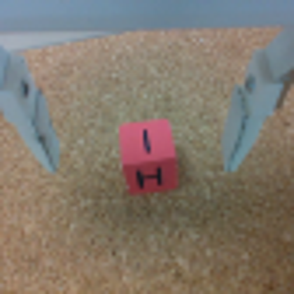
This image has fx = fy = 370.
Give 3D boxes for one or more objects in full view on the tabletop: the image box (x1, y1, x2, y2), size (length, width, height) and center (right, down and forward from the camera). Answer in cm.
1. red cube: [119, 119, 178, 192]; [3.6, 3.5, 3.5]; [0.1, 0.8, 25.0] cm

